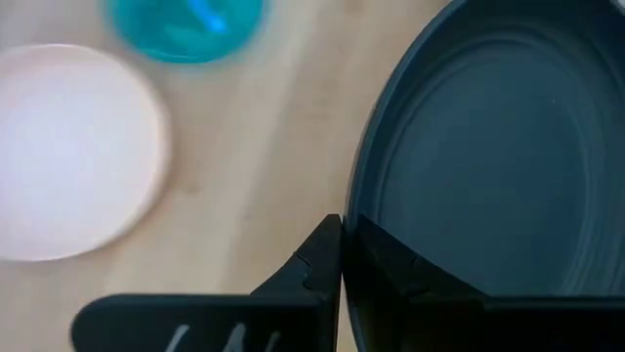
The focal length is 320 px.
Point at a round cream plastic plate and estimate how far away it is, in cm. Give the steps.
Position in the image: (85, 128)
Endpoints: (84, 47), (84, 251)
Apparent size = 251 − 47 = 204 px
Real size ≈ 18.9 cm
Distance from the camera = focal length × real size ÷ apparent size = 320 × 18.9 ÷ 204 = 29.6 cm
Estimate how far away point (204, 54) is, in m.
0.307
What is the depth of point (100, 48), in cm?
29.8
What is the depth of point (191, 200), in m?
0.287
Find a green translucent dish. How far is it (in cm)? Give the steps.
Position in the image: (183, 30)
Endpoints: (118, 31), (254, 31)
Apparent size = 254 − 118 = 136 px
Real size ≈ 12.7 cm
Distance from the camera = focal length × real size ÷ apparent size = 320 × 12.7 ÷ 136 = 29.9 cm
